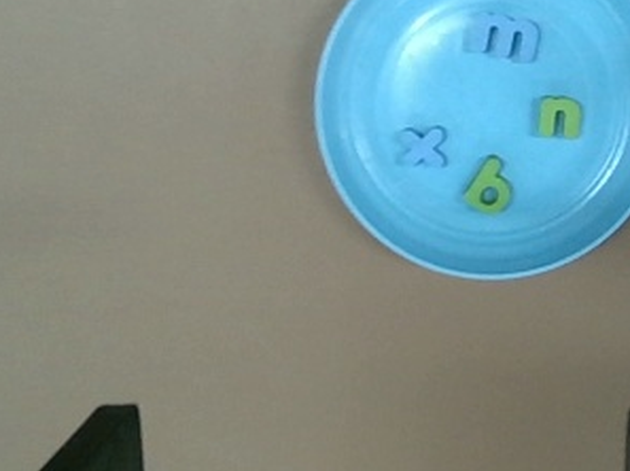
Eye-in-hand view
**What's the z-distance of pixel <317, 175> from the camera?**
507 millimetres.

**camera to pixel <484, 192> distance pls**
485 millimetres.

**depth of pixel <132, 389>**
567 millimetres.

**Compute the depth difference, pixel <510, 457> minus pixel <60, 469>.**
400 millimetres.

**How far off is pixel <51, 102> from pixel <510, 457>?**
364 millimetres.

